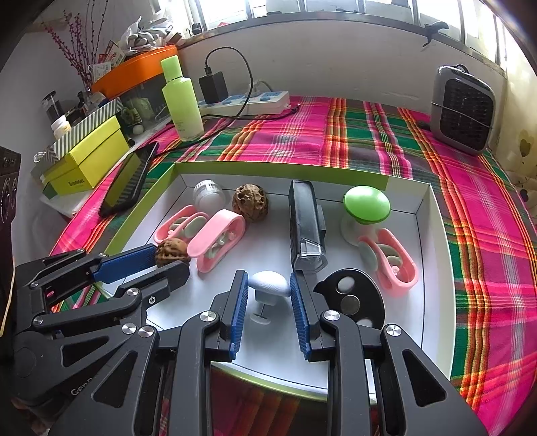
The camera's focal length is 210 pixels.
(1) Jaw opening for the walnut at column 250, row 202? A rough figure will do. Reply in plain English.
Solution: 1 inch
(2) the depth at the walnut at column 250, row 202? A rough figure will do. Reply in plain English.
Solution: Roughly 6 inches.
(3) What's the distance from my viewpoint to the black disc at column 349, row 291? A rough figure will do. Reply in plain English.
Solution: Maybe 4 inches.
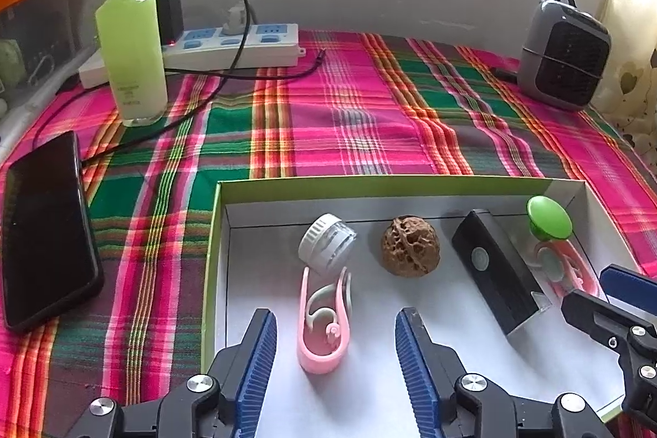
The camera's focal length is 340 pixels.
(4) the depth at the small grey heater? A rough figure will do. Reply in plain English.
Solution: Roughly 12 inches.
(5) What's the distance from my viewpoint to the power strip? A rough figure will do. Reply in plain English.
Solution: Maybe 12 inches.
